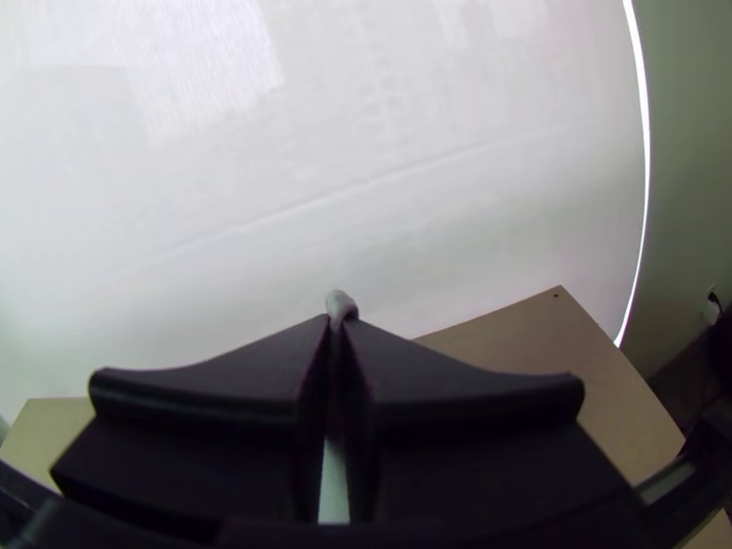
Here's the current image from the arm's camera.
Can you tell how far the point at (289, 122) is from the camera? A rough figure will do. 0.36 m
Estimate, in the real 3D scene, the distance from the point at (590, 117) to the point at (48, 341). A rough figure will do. 1.04 m
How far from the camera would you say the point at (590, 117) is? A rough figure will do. 0.40 m
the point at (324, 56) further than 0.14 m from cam yes
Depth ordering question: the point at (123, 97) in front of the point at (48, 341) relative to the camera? yes
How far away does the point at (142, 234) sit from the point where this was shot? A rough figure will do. 0.40 m
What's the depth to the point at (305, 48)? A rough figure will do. 0.32 m
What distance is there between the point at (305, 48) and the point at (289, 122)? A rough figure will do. 0.09 m
